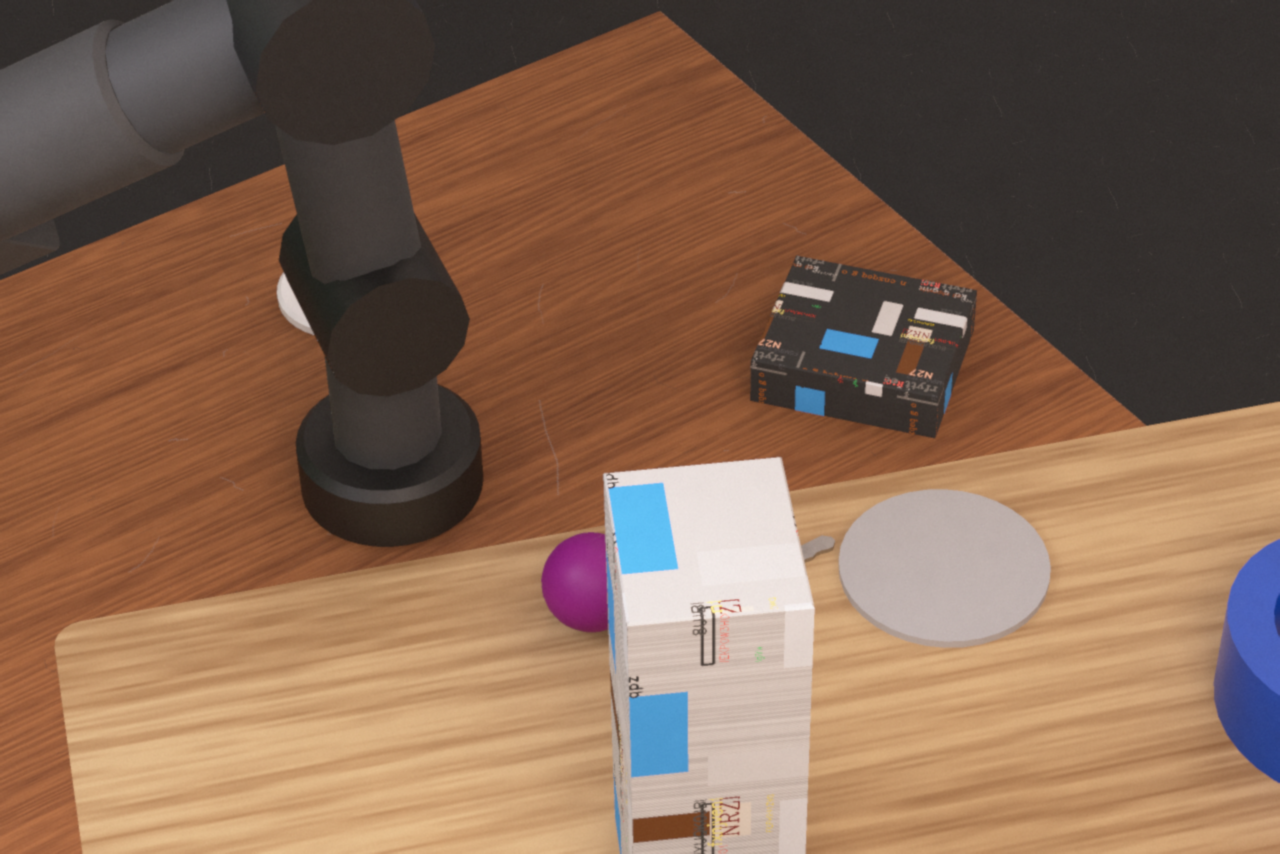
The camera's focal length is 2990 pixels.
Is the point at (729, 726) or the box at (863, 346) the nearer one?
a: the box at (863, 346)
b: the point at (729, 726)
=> b
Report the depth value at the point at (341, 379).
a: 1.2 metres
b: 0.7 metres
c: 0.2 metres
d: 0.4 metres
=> a
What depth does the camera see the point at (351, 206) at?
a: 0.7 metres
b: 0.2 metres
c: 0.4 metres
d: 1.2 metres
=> d
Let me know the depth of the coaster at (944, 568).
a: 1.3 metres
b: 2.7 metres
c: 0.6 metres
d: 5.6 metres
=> a
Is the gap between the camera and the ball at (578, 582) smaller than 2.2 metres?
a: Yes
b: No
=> a
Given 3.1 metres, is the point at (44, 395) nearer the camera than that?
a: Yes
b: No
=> a
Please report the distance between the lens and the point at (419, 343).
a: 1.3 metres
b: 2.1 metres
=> a
